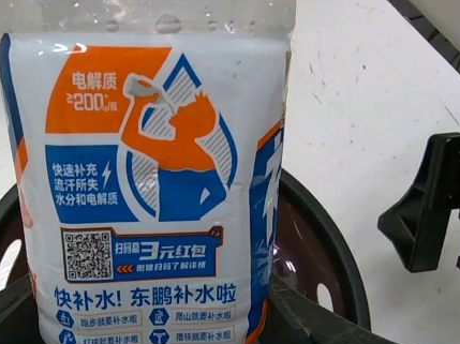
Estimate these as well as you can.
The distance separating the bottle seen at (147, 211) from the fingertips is 66mm.
